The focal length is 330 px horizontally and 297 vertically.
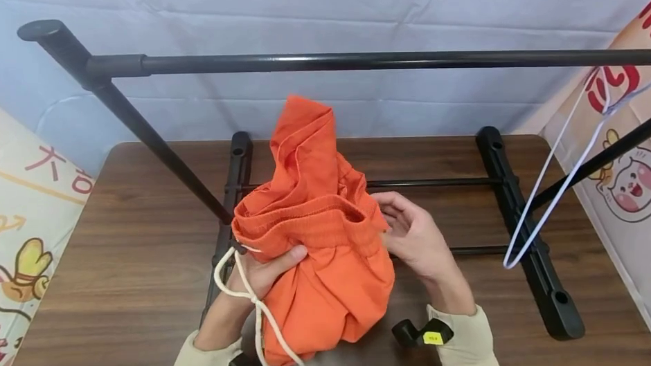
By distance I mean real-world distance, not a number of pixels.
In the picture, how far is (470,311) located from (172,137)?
0.717 m

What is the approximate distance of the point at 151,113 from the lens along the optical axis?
70.0cm

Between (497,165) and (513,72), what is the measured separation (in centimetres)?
21.8

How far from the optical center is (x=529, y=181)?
2.295 feet

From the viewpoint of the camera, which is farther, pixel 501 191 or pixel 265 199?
pixel 501 191

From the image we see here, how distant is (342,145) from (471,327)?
0.483 meters

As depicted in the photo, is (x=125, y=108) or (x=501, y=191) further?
(x=501, y=191)

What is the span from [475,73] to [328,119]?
368 mm

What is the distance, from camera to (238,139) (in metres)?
0.731

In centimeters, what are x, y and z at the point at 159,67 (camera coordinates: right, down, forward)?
(-13.7, -10.7, 27.2)

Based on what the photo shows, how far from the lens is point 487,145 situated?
70.3 centimetres

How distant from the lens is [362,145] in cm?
75.8

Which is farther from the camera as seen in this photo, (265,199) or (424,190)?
(424,190)

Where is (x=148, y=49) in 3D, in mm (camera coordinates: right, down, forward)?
(-270, -227, 500)

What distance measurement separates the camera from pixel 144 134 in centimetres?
37.0

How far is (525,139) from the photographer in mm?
745

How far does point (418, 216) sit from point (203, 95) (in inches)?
18.18

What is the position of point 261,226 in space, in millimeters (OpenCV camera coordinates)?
(-62, 47, 335)

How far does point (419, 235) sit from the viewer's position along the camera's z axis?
39.1 cm

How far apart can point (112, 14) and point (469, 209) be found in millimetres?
702

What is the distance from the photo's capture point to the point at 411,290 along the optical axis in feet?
1.922
